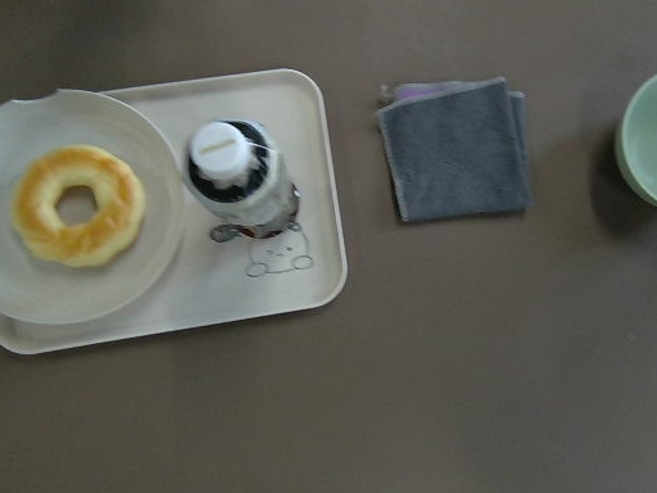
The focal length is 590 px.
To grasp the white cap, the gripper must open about 3.8cm.
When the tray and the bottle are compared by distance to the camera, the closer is the bottle.
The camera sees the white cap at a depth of 37.3cm.
